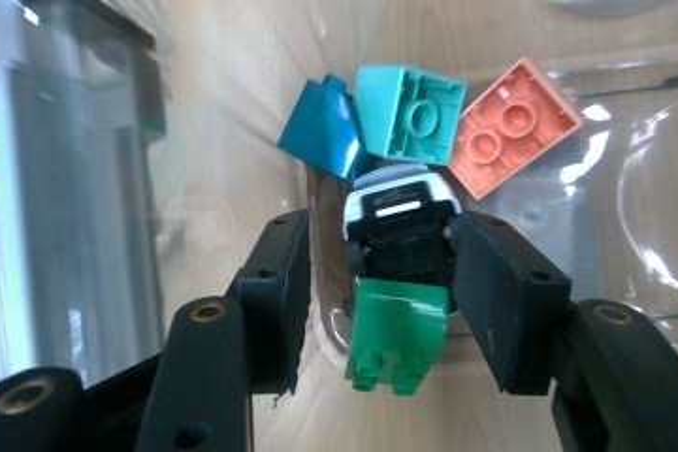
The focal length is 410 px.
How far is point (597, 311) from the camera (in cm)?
6.9
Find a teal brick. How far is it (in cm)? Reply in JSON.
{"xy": [411, 112], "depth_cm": 14.8}
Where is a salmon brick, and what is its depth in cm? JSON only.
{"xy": [511, 123], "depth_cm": 15.9}
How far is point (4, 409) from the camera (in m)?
0.05
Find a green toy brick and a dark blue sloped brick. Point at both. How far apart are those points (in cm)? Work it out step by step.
Green toy brick: at (396, 332), depth ≈ 13.9 cm
Dark blue sloped brick: at (322, 132), depth ≈ 15.2 cm
Gap in the image plane ≈ 7.5 cm
Depth gap = 15.2 - 13.9 = 1.3 cm
Straight-line distance = sqrt(gap in the image plane^2 + depth gap^2) = sqrt(7.5^2 + 1.3^2) = 7.6 cm
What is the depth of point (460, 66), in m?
0.18
